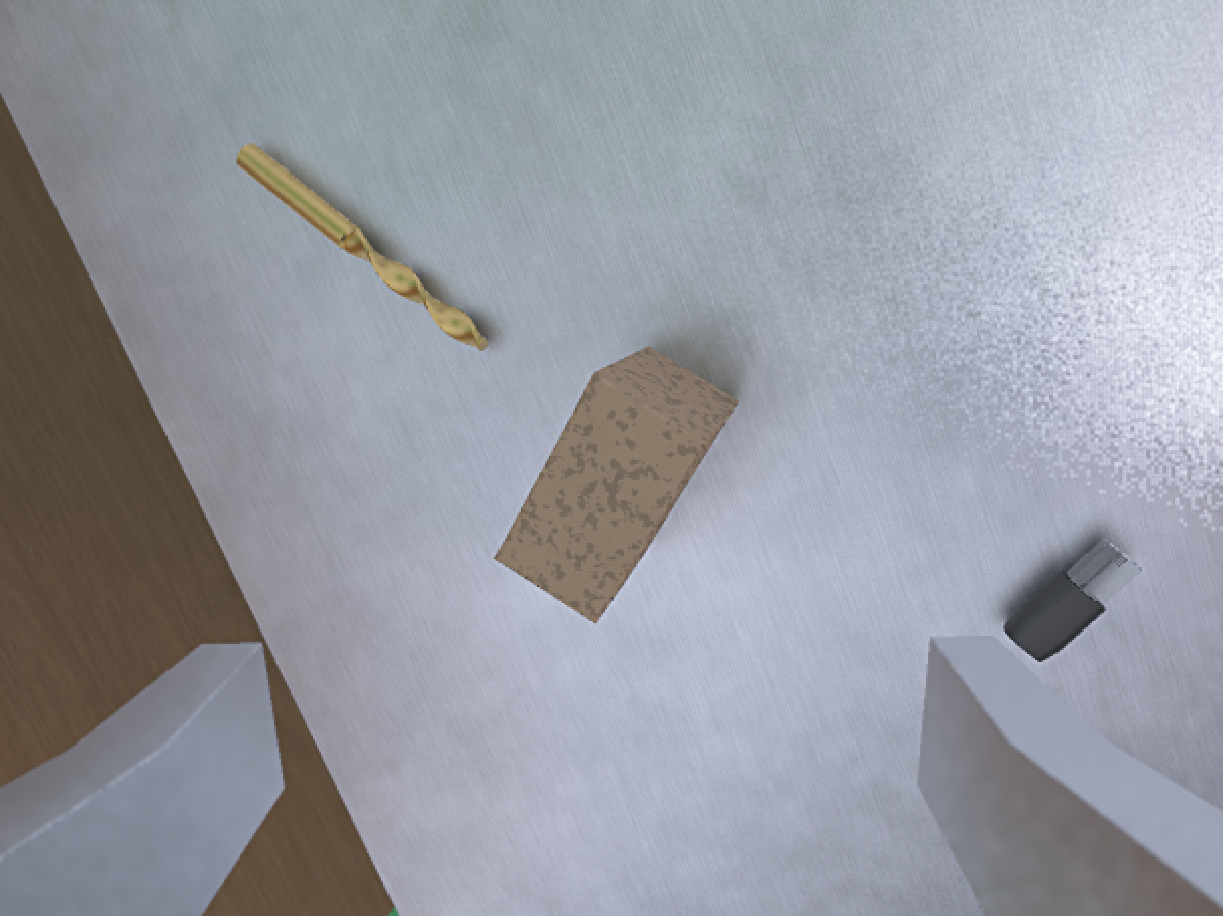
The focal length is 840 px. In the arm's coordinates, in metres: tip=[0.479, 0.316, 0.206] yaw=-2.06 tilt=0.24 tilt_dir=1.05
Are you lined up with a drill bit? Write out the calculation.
Drill bit: at (354, 241)
Going straight down, the gripper lands at: (741, 450)
Gap right in the image ≈ -0.127 m
Gap up in the image ≈ 0.067 m
Image right, in the arm's axes = (cos(yaw), sin(yaw)) = (cos(-2.06), sin(-2.06)) = (-0.470, -0.883)
Image up, in the arm's axes = (-sin(yaw), cos(yaw)) = (0.883, -0.470)
Move = gap right * image right + gap up * image up = -0.127 * (-0.470, -0.883) + 0.067 * (0.883, -0.470) = (0.119, 0.081) m
Target = tip + move = (0.479, 0.316) + (0.119, 0.081) = (0.598, 0.397) m
Length of the move = sqrt(0.119^2 + 0.081^2) = 0.144 m
Lined up (within 0.02 m)? 0.144 >= 0.02, so no
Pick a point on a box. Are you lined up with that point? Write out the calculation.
Box: at (614, 479)
Going straight down, the gripper lands at: (741, 450)
Gap right in the image ≈ -0.024 m
Gap up in the image ≈ 0.005 m (as if seen from straight overhead; perspective puts the point's pixel below the landing spot)
Image right, in the arm's axes = (cos(yaw), sin(yaw)) = (cos(-2.06), sin(-2.06)) = (-0.470, -0.883)
Image up, in the arm's axes = (-sin(yaw), cos(yaw)) = (0.883, -0.470)
Move = gap right * image right + gap up * image up = -0.024 * (-0.470, -0.883) + 0.005 * (0.883, -0.470) = (0.016, 0.019) m
Target = tip + move = (0.479, 0.316) + (0.016, 0.019) = (0.495, 0.335) m
Length of the move = sqrt(0.016^2 + 0.019^2) = 0.025 m
Lined up (within 0.02 m)? 0.025 >= 0.02, so no
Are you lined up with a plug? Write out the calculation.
Plug: at (1070, 600)
Going straight down, the gripper lands at: (741, 450)
Gap right in the image ≈ 0.099 m
Gap up in the image ≈ -0.038 m
Image right, in the arm's axes = (cos(yaw), sin(yaw)) = (cos(-2.06), sin(-2.06)) = (-0.470, -0.883)
Image up, in the arm's axes = (-sin(yaw), cos(yaw)) = (0.883, -0.470)
Move = gap right * image right + gap up * image up = 0.099 * (-0.470, -0.883) + (-0.038) * (0.883, -0.470) = (-0.080, -0.070) m
Target = tip + move = (0.479, 0.316) + (-0.080, -0.070) = (0.399, 0.246) m
Length of the move = sqrt((-0.080)^2 + (-0.070)^2) = 0.106 m
Lined up (within 0.02 m)? 0.106 >= 0.02, so no
